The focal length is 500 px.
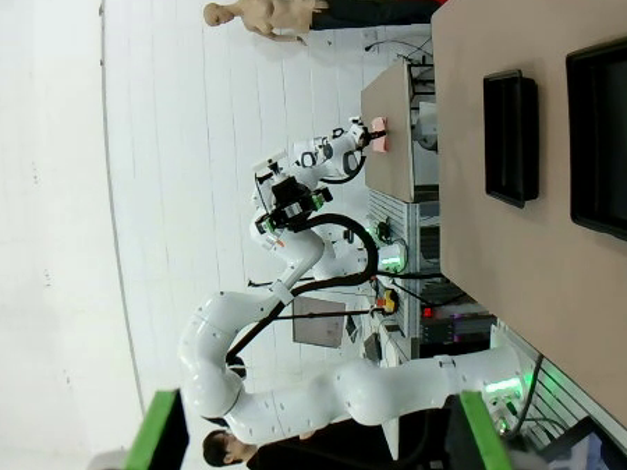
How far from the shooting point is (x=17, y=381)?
132.73 inches

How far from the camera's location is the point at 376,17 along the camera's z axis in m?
3.082

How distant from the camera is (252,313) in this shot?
3.310 feet

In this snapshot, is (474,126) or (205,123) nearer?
(474,126)

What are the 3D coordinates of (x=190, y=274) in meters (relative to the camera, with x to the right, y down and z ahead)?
(-0.895, 0.279, 3.533)

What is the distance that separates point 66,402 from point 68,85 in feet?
7.952

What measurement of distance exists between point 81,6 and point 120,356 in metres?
2.646

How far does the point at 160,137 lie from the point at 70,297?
1.360 meters

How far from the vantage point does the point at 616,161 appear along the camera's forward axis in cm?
45.6

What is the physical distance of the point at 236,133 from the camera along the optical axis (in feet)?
11.377

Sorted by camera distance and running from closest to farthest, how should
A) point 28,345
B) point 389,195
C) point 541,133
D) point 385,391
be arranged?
point 541,133, point 385,391, point 389,195, point 28,345

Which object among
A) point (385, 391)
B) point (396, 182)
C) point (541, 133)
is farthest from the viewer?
point (396, 182)

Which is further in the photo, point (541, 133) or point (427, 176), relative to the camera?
point (427, 176)

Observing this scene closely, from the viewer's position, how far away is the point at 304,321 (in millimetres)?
3217

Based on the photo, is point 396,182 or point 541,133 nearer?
point 541,133

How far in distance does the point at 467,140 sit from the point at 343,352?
281.4 cm

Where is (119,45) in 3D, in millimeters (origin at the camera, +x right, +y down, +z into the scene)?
(-1397, -1383, 3243)

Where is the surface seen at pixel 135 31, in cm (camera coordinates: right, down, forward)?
(-127.8, -148.5, 325.2)

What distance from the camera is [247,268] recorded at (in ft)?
11.799

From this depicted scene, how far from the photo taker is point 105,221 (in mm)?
3368

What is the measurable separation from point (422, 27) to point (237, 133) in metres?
1.663

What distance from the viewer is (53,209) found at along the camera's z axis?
129.46 inches

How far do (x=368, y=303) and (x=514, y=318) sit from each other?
2050mm
